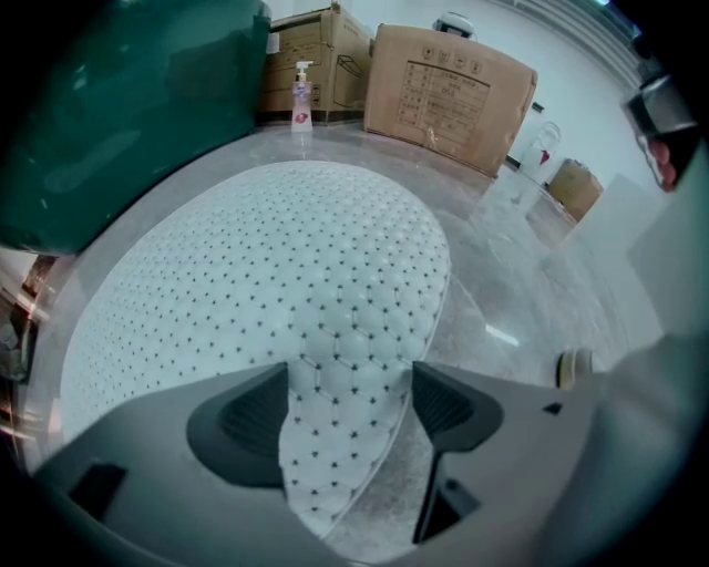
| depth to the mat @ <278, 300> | 4.8 inches |
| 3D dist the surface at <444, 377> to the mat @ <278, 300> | 4.7 inches |
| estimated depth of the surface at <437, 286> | 5.7 inches |
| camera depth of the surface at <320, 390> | 3.6 inches |
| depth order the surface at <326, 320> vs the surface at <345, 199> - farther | the surface at <345, 199> |
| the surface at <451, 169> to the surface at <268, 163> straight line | 19.1 inches |
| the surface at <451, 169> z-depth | 15.3 inches |
